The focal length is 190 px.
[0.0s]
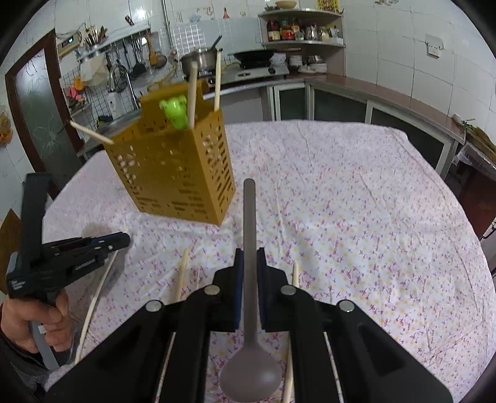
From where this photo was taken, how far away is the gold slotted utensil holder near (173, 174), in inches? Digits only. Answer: 7.8
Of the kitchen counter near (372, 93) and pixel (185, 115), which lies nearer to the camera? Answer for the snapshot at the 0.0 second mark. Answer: pixel (185, 115)
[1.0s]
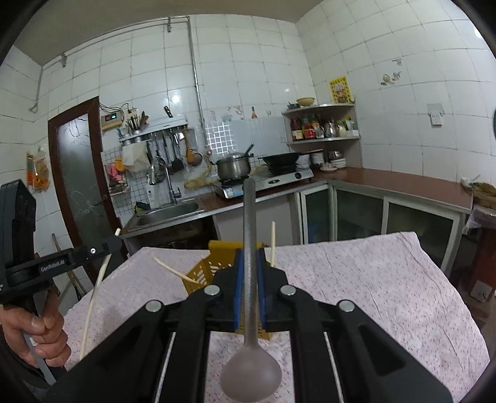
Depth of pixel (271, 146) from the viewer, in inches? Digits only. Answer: 70.9
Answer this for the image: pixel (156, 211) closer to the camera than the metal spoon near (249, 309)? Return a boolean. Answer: false
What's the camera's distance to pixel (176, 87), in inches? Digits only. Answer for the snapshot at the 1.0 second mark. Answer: 53.4
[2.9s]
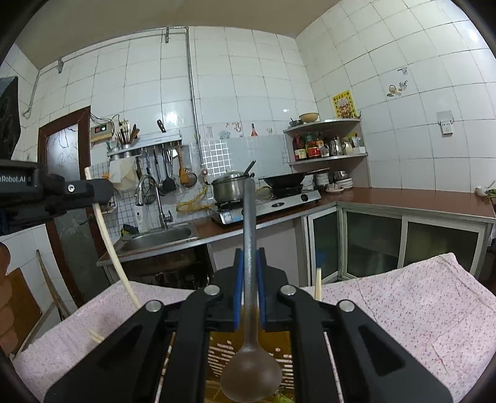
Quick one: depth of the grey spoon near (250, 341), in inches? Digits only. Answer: 3.7
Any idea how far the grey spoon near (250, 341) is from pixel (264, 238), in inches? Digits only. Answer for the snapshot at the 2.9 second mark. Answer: 40.2
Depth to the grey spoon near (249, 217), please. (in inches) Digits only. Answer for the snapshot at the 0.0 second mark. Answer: 5.6
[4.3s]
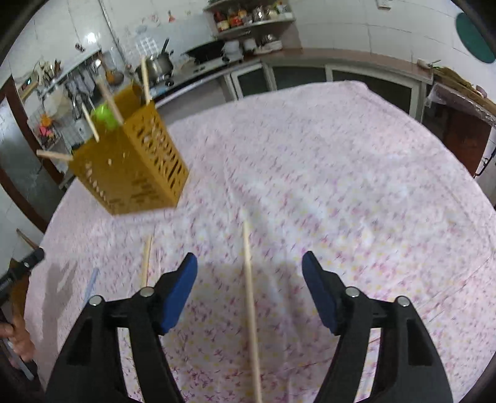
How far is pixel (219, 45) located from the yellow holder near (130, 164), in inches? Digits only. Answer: 52.3
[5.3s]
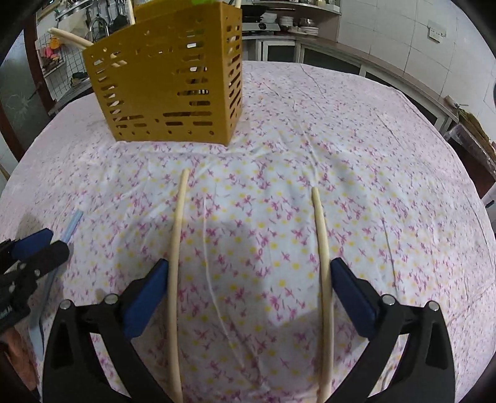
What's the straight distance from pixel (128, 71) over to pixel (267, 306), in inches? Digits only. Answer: 8.3
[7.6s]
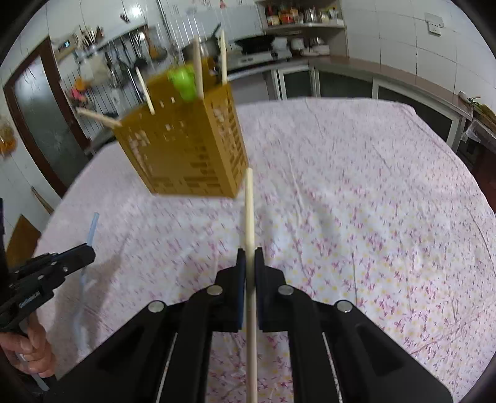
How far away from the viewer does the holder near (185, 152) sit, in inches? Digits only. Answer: 7.8
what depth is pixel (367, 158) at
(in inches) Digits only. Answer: 9.1
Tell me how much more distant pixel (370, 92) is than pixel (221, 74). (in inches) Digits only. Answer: 23.4
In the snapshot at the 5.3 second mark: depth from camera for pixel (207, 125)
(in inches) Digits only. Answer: 6.3
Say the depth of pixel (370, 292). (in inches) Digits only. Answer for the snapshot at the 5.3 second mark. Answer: 2.8
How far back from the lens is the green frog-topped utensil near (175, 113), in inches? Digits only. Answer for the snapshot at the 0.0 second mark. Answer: 5.4
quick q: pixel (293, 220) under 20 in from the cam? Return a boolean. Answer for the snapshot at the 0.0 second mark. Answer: true
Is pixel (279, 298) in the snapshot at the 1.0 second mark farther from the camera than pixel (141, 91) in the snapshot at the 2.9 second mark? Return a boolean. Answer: false
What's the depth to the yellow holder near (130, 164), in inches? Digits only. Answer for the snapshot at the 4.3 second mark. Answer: 7.4
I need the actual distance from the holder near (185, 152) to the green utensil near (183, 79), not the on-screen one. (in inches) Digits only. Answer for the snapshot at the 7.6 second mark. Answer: 3.5
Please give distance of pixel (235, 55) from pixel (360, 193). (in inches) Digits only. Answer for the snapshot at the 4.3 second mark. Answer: 52.1
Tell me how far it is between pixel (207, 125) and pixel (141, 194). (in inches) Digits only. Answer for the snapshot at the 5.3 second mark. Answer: 3.3
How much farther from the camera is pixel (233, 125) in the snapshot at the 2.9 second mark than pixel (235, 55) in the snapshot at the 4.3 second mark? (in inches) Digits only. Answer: 20.1
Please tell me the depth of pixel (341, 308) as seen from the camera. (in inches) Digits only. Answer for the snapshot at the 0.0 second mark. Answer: 2.4
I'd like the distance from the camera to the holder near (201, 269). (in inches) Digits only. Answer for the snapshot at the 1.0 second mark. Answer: 14.3
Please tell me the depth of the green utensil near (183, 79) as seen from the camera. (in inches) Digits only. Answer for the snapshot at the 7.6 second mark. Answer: 4.9
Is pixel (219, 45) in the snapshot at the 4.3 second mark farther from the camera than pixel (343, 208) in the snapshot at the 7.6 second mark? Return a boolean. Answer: true
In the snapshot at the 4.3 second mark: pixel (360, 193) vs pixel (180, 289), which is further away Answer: pixel (360, 193)
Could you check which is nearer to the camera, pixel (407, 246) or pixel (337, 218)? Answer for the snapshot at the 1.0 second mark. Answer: pixel (407, 246)
